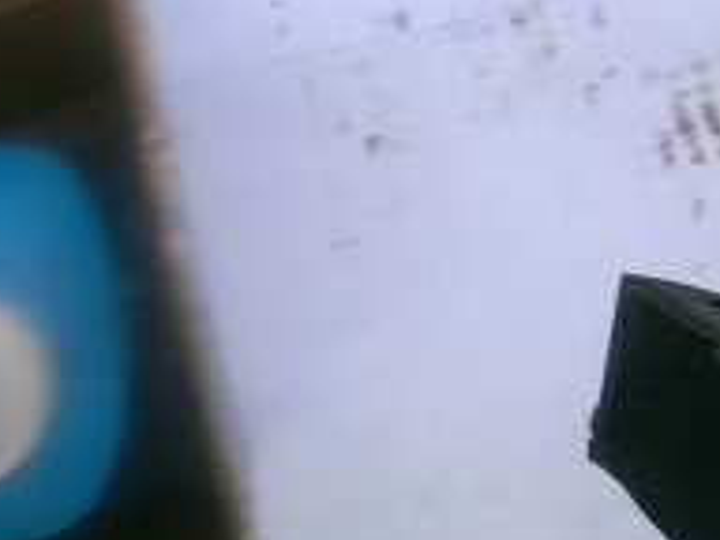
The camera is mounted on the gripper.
Question: How far apart, point to point, are the spot at pixel 545,470 and the spot at pixel 703,54, in m? No need to be exact.
Answer: It comes to 0.18 meters.

Question: How far away does the spot at pixel 586,54 sit from the point where this was shot, in m? No need to be exact.
Answer: 0.35 meters.

Question: Would the spot at pixel 46,215 be farther from the viewpoint than the spot at pixel 703,54? True or false?
Answer: False

Question: From the spot at pixel 373,271, how far is the spot at pixel 196,511, in m? No need to be exact.
Answer: I'd say 0.12 meters.

Question: Measure the spot at pixel 586,54 to the spot at pixel 46,215, straight line. (Unit: m) No need to be exact.
Answer: 0.25 meters or so.

Question: What is the distance between the camera and the spot at pixel 373,271, in m? No need to be exact.
Answer: It's 0.33 meters away.

